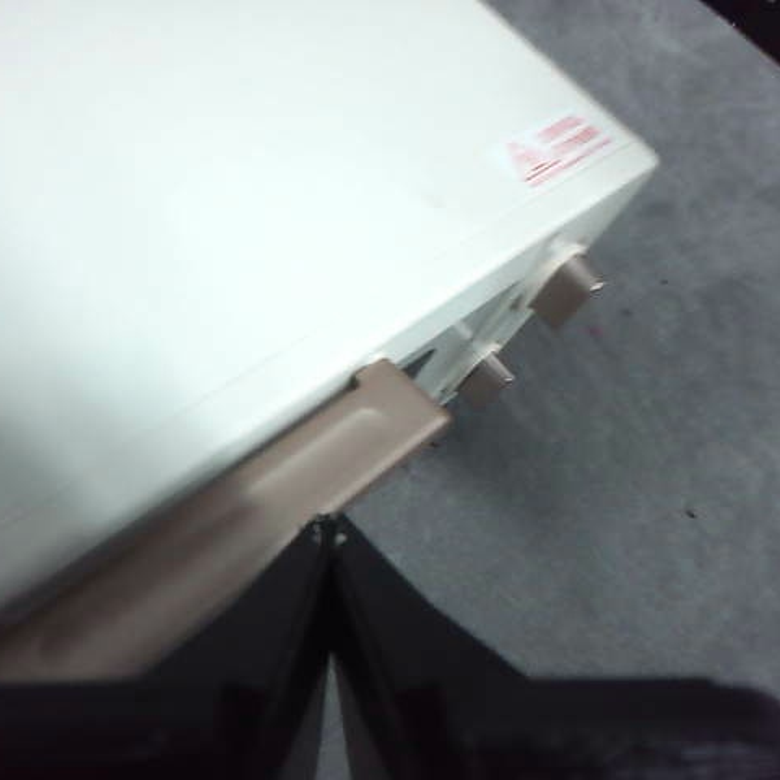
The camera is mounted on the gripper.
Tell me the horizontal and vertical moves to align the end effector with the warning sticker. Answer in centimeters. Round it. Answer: 8 cm right, then 6 cm up
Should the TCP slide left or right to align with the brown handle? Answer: Left
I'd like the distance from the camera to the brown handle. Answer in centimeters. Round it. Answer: ~17 cm
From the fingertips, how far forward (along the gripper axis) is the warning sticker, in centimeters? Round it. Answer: ~17 cm
